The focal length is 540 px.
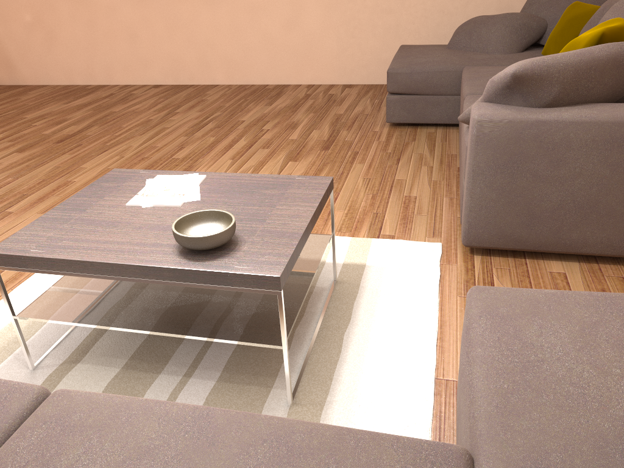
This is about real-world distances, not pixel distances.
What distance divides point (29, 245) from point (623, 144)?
8.17 ft

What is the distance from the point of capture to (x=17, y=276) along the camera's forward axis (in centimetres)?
290

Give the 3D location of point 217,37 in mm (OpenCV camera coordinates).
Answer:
(-1183, -2470, 6793)

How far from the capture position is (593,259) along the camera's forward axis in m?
2.75

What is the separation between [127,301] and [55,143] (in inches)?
140

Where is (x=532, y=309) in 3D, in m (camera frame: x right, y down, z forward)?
(0.61, 0.21, 1.48)

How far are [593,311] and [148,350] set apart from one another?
5.53ft

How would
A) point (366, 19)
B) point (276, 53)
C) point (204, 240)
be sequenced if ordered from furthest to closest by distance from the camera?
point (276, 53) > point (366, 19) > point (204, 240)

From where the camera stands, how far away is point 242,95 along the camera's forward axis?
645 cm

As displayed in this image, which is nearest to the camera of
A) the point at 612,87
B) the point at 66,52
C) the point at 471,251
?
the point at 612,87

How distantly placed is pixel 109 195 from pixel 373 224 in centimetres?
153

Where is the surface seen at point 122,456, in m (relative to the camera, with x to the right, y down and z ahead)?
(-0.38, 0.45, 1.09)

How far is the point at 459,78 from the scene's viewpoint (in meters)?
4.59

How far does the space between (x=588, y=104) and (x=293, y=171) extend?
2123 mm

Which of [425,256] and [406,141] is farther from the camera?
[406,141]

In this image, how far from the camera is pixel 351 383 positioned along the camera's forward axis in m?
2.04

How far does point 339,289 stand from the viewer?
2614mm

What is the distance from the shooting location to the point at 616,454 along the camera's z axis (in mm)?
1027

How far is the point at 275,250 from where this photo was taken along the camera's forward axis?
6.06 ft

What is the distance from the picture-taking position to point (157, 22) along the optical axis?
22.6ft

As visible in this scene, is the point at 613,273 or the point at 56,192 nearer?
the point at 613,273

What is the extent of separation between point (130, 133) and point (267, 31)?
2366mm

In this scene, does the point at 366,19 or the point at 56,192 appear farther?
the point at 366,19
